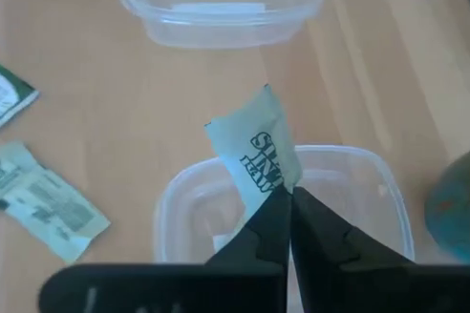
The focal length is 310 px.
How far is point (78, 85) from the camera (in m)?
0.224
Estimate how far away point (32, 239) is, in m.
0.189
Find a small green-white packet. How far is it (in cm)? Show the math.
Location: (43, 202)
Opposite edges: (20, 183), (89, 241)
Apparent size = √((89 − 20)² + (241 − 183)²) = 90 px
Actual size ≈ 5.7 cm
Distance = focal length × actual size ÷ apparent size = 310 × 5.7 ÷ 90 = 19.6 cm
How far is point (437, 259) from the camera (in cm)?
23.5
